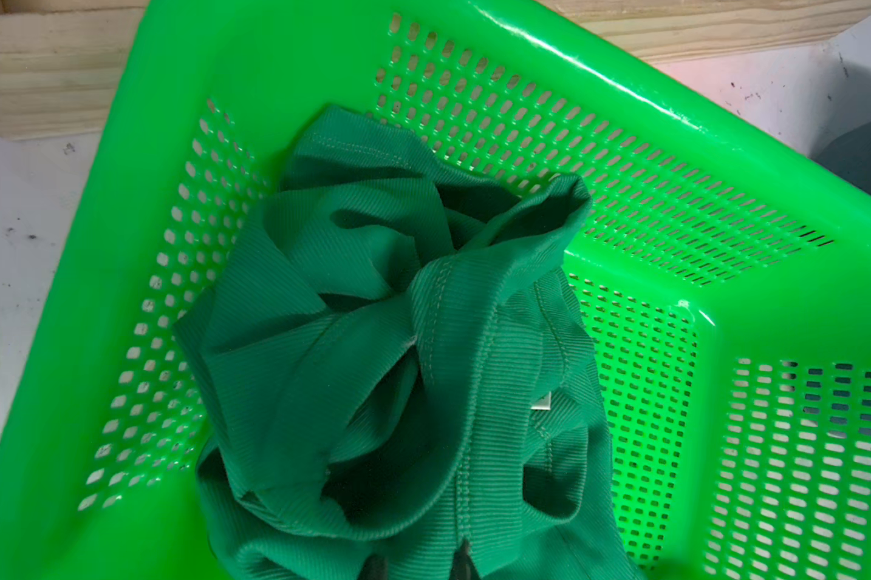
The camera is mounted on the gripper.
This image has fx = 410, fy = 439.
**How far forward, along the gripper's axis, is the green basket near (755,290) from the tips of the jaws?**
Approximately 172 mm.

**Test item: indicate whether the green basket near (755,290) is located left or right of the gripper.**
Should be right.

